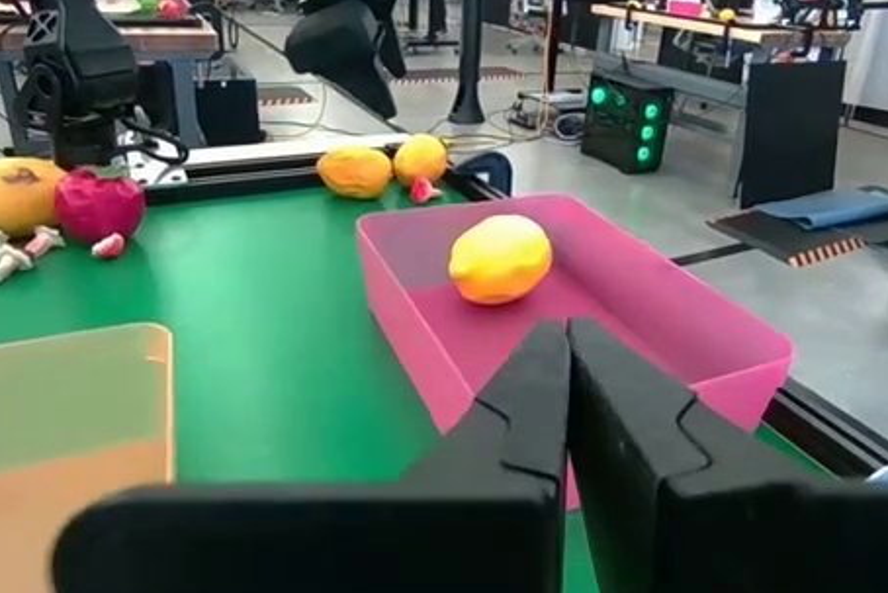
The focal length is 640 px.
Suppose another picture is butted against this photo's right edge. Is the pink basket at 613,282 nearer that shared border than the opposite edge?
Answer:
yes
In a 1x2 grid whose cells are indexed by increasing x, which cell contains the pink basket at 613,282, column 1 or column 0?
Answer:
column 1
